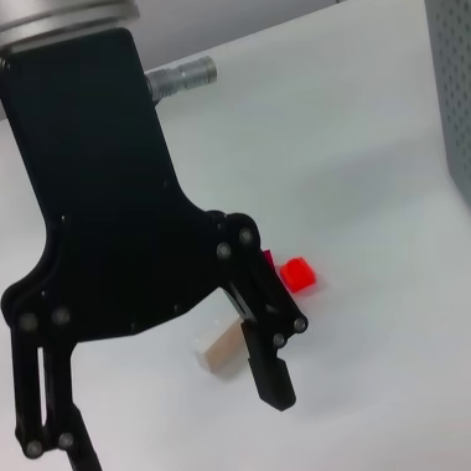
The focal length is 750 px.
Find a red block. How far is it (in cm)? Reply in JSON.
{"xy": [299, 274], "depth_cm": 42.4}
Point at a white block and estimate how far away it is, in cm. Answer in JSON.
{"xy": [216, 346], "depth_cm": 39.2}
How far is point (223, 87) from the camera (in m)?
0.643
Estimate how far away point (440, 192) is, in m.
0.458
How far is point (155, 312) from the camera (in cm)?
25.4
